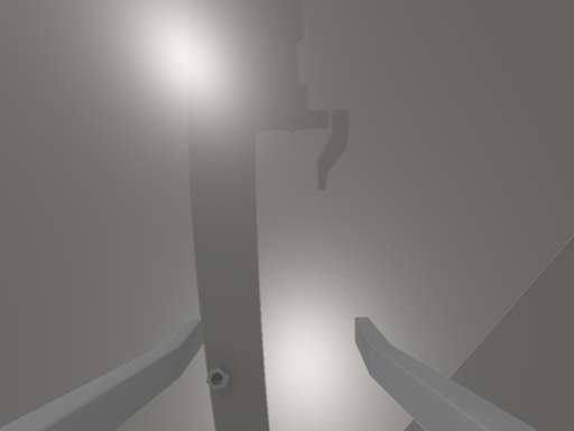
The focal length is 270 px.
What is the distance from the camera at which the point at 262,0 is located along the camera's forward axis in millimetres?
279

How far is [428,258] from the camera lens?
0.879 feet

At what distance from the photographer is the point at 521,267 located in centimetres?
26.5

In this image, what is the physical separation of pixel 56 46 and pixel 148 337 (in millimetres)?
320

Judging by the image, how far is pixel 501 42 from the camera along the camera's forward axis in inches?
10.67

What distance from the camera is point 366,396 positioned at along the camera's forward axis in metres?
0.266

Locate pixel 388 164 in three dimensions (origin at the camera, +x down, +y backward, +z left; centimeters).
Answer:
(-5.2, -27.1, -10.3)

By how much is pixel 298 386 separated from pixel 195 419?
109 mm

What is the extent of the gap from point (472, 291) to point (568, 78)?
23.4 cm

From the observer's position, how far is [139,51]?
0.281 m

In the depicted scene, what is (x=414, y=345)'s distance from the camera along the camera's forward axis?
10.49 inches

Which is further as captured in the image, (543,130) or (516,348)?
(516,348)

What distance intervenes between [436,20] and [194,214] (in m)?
0.317

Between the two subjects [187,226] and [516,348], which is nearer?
[187,226]

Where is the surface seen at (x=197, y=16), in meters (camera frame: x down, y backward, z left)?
(-0.208, -0.280, 0.093)

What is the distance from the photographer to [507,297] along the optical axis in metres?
0.265

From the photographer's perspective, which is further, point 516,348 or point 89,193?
point 516,348
